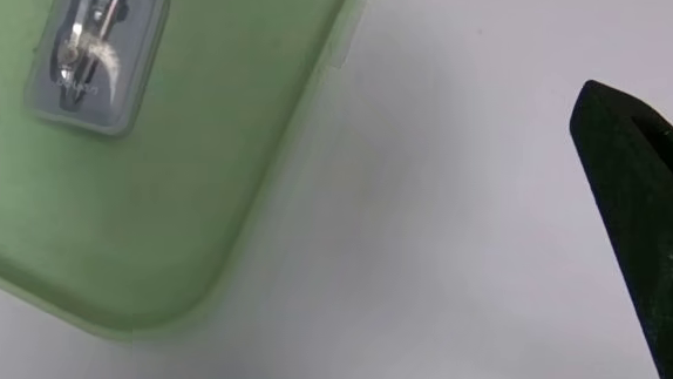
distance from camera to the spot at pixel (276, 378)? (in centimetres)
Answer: I'd say 23.9 cm.
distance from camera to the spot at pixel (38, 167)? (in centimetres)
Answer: I'd say 24.2 cm.
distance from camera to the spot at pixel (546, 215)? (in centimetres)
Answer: I'd say 25.1 cm.
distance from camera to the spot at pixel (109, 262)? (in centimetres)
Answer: I'd say 24.0 cm.
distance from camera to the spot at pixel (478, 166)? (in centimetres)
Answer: I'd say 25.2 cm.
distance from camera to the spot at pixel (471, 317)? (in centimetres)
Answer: I'd say 24.6 cm.
